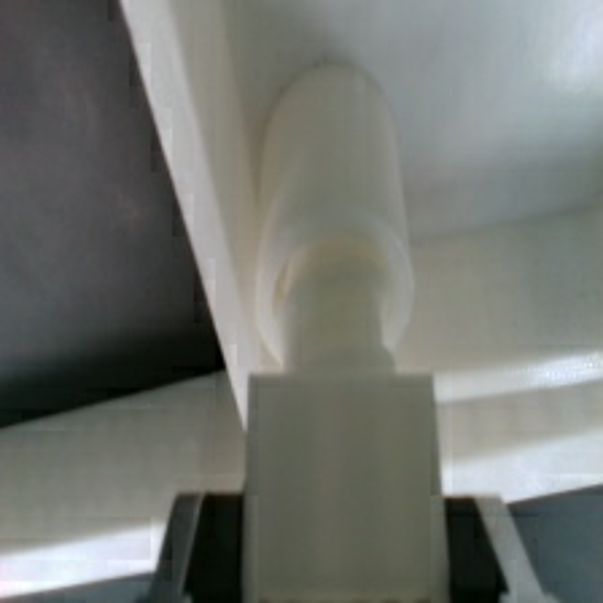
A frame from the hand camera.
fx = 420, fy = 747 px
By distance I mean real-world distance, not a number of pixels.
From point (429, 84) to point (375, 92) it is 1.4 cm.
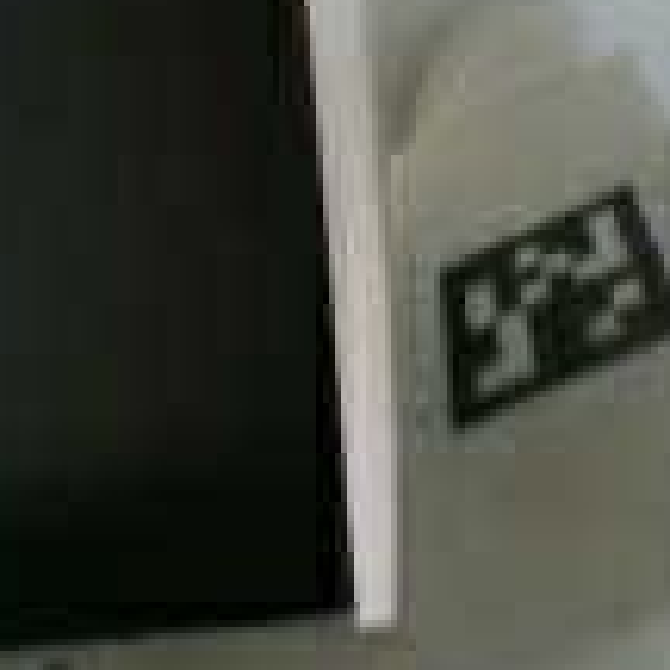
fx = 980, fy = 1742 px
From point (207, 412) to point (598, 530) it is 10.1 cm.
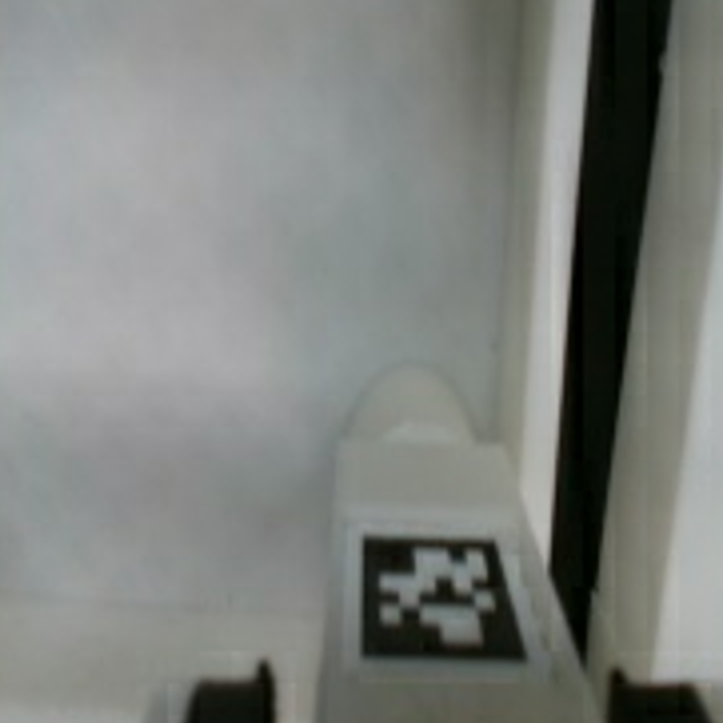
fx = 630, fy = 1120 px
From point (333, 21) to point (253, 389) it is 4.9 cm.
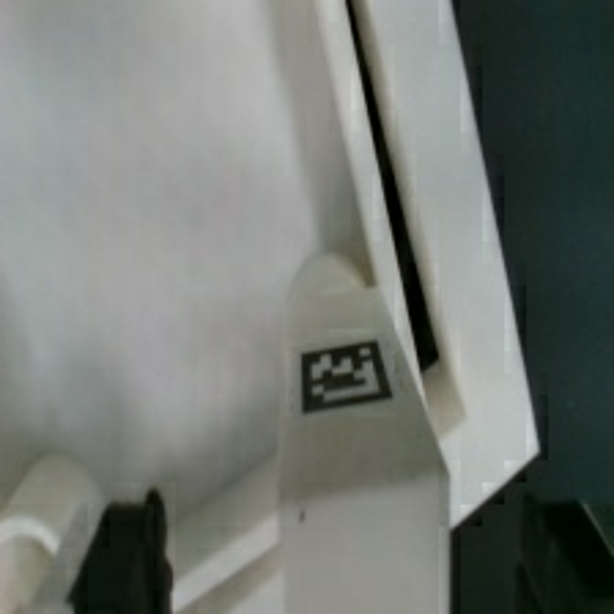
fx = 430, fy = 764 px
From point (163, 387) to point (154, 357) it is 0.7 cm.
